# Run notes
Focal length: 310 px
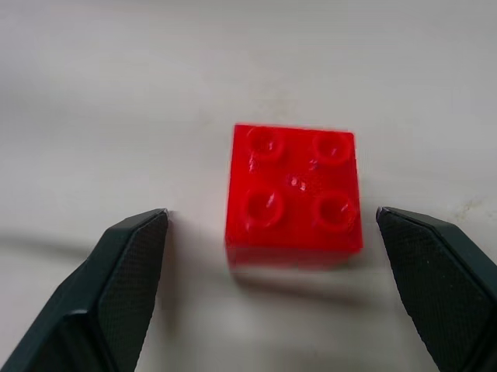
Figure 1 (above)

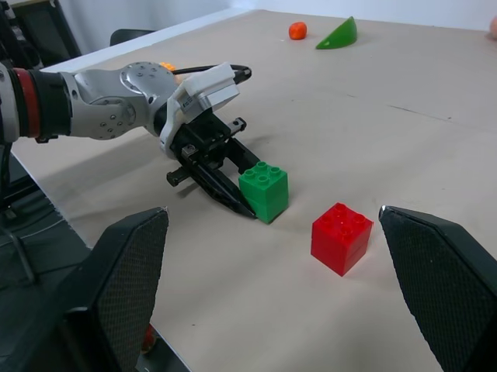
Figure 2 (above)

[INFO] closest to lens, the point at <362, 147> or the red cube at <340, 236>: The red cube at <340, 236>
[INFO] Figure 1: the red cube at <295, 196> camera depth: 7.7 cm
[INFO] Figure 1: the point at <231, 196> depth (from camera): 7.8 cm
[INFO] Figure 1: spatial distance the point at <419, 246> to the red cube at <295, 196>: 3.4 cm
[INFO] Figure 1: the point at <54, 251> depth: 9.5 cm
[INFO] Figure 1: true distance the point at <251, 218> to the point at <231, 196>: 0.8 cm
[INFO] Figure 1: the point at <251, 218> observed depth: 7.5 cm
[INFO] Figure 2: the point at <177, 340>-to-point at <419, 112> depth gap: 18.7 cm
